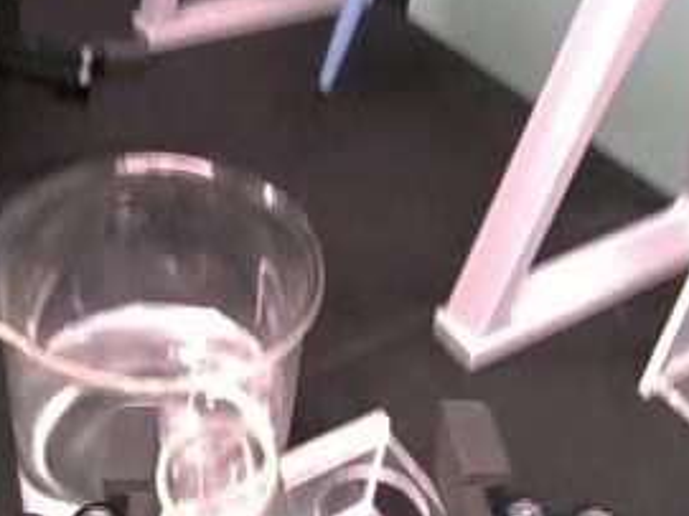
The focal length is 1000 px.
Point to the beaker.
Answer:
[153, 313]

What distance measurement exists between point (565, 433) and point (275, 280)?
157 mm

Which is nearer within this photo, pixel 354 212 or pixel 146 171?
pixel 146 171

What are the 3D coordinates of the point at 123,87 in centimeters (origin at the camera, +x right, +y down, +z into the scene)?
(-12.3, -9.5, 54.4)

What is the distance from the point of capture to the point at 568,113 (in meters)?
0.366

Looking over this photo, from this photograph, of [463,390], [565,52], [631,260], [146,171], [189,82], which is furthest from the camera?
[189,82]

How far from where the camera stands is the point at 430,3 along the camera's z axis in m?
1.051

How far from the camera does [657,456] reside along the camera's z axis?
16.14 inches

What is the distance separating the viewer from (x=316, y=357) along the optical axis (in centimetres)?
42.7

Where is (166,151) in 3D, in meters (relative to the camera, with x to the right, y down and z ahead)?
(-0.092, -0.055, 0.509)

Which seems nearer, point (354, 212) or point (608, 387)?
point (608, 387)

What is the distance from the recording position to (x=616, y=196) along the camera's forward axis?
52.7 centimetres

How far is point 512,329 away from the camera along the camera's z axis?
0.432 m

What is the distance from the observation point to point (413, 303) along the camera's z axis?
1.493 ft

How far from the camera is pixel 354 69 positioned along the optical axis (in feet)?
1.935

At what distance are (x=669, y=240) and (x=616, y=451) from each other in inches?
4.76

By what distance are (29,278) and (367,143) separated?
0.274 metres

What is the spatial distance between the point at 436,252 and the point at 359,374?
0.280ft
